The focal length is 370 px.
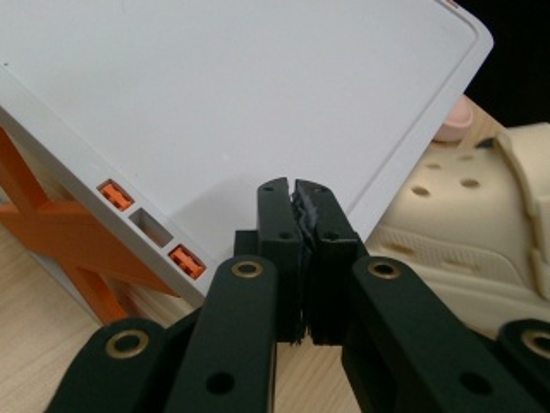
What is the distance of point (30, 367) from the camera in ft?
0.688

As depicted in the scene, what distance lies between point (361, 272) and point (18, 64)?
4.60 inches

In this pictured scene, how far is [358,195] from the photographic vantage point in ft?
0.429

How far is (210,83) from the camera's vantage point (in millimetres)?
133

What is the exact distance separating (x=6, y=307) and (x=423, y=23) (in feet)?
0.979

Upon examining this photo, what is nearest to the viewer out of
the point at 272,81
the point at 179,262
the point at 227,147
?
the point at 179,262

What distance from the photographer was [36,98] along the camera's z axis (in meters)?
0.105

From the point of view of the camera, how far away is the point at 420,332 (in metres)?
0.056

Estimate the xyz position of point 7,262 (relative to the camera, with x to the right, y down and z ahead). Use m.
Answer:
(-0.174, 0.037, 0.233)

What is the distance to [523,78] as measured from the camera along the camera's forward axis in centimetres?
57.8

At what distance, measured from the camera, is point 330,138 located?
141mm

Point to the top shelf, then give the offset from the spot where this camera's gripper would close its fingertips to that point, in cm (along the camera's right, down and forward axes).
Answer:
(234,95), offset (-1.8, -4.2, 2.3)

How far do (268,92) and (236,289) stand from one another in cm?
9.6

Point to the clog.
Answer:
[476, 226]

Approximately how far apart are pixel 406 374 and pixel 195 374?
0.029m

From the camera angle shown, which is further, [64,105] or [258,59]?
[258,59]

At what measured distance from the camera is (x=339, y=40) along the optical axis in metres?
0.174

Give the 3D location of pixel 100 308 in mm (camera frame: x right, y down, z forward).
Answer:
(-97, 57, 202)

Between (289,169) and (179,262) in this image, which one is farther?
(289,169)
